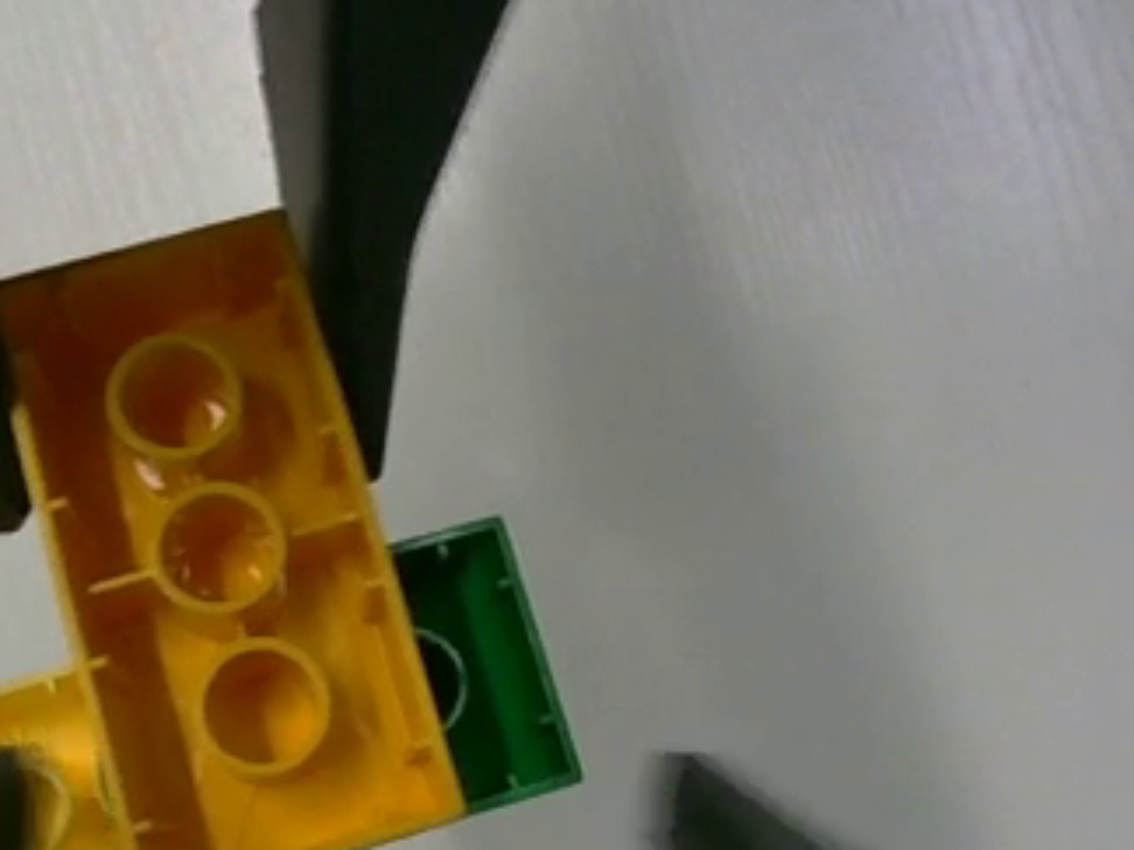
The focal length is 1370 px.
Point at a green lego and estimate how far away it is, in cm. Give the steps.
Pixel: (512, 753)
Edge pixels: (445, 533), (528, 800)
Apparent span = √((528 - 445)² + (800 - 533)²) = 280 px
Real span ≈ 3.3 cm
Distance = focal length × real span / apparent span = 1370 × 3.3 / 280 = 16.1 cm
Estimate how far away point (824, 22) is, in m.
0.319
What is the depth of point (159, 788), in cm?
13.9
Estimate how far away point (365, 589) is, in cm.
14.2
